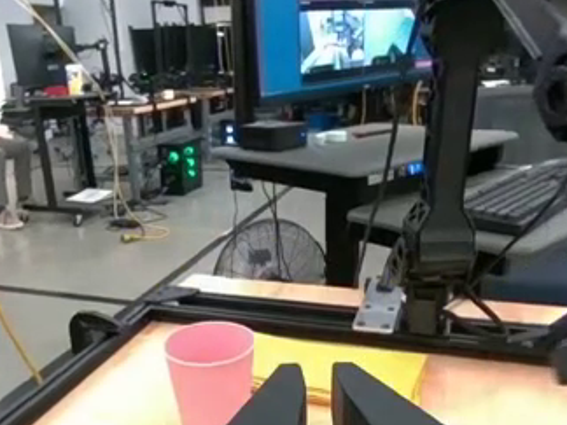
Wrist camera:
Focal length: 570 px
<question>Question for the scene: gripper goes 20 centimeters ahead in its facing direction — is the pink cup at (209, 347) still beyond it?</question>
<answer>Yes</answer>
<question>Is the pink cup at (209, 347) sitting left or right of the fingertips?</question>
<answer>Left</answer>
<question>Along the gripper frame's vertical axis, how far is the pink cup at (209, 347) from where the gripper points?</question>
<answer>Down 17.7 centimeters</answer>
